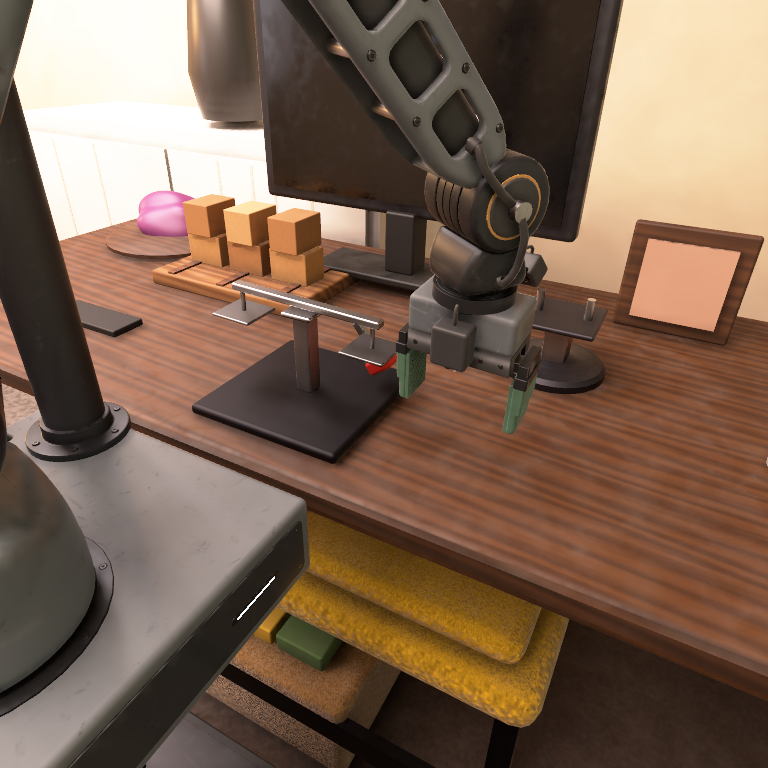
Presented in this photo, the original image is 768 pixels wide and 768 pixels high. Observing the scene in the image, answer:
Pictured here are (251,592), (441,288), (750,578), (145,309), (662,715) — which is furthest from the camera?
(662,715)

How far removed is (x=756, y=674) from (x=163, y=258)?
1205mm

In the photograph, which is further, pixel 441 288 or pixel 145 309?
pixel 145 309

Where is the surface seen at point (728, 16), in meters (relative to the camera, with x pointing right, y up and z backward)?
(0.783, 0.836, -1.317)

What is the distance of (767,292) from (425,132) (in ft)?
5.035

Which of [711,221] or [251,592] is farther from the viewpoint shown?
[711,221]

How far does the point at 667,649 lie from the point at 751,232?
136.2 cm

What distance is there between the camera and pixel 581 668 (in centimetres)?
126.3

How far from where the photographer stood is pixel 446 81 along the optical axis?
13.49 inches

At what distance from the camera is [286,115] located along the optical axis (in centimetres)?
107.3

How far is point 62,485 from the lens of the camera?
1.588 feet

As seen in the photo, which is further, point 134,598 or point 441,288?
point 441,288

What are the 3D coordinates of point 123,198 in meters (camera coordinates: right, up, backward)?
(-0.774, 0.551, -1.721)

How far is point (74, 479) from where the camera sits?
19.32 inches

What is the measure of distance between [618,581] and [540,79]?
703 millimetres

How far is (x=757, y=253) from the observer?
864mm

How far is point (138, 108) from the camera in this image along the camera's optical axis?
6.325 ft

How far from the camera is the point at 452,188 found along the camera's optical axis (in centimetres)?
41.5

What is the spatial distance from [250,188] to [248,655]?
1087 mm

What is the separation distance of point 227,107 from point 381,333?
93.8 centimetres

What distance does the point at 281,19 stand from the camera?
3.262 ft

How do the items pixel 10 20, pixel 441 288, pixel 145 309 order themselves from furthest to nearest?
pixel 145 309 → pixel 441 288 → pixel 10 20

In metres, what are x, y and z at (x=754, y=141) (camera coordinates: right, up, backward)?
(0.893, 0.585, -1.397)
